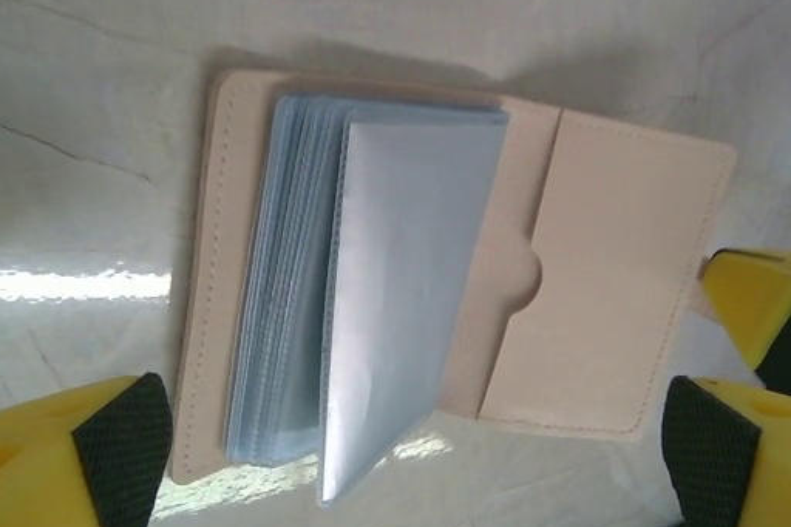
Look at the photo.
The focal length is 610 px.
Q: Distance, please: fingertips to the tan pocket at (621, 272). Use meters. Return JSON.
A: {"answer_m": 0.114}
